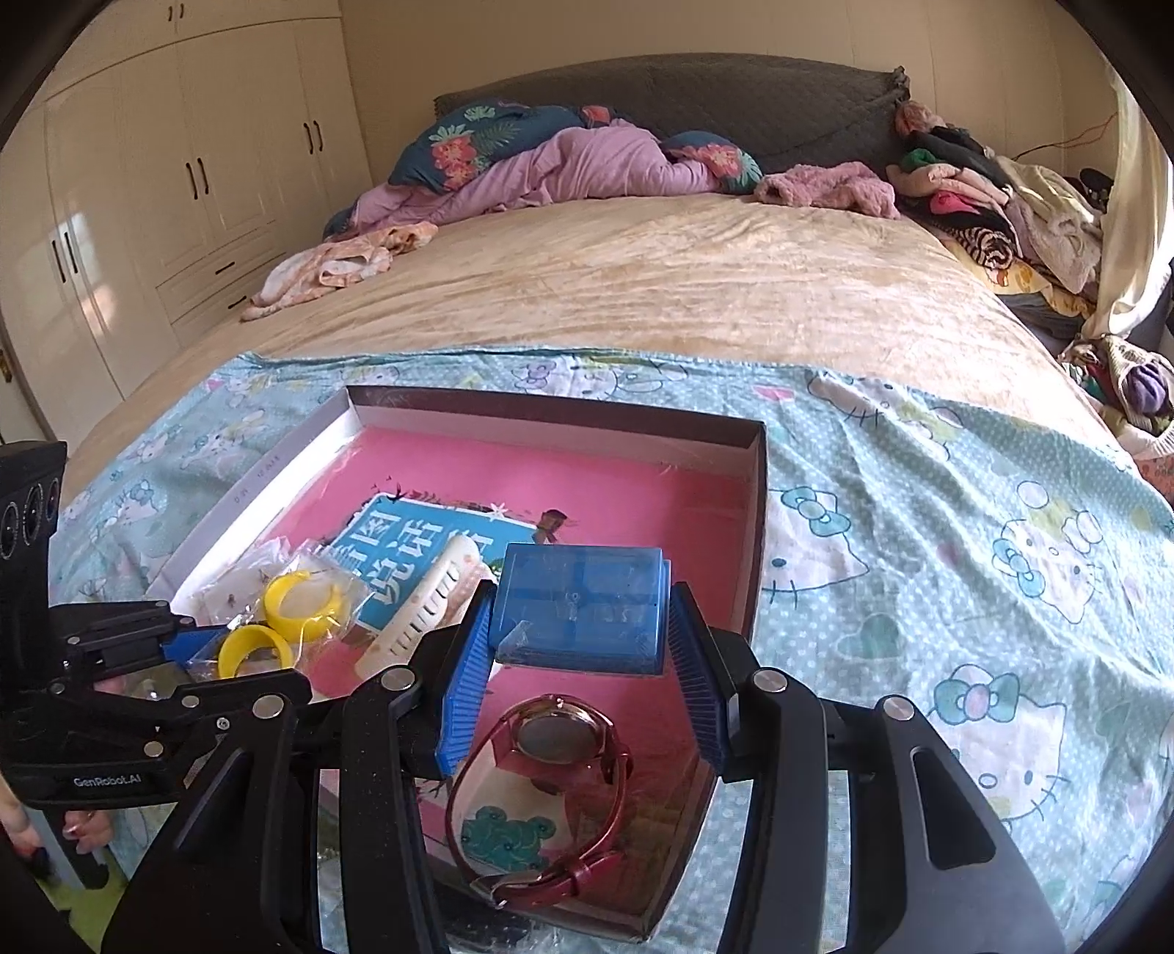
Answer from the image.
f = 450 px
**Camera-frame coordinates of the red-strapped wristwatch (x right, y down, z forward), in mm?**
-13, 106, 136

